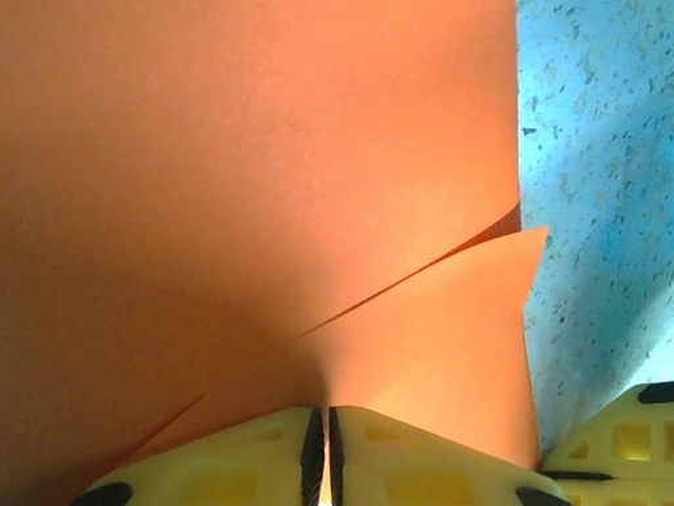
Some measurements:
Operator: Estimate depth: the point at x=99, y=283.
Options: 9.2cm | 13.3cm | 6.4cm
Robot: 6.4cm
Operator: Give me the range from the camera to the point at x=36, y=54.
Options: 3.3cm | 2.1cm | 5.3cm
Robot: 5.3cm
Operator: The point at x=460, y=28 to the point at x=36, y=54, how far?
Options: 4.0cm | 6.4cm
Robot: 6.4cm
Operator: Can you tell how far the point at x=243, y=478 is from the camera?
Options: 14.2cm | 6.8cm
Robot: 6.8cm
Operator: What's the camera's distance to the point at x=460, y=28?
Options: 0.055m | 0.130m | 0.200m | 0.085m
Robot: 0.085m
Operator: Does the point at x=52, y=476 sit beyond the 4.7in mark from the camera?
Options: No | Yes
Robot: No
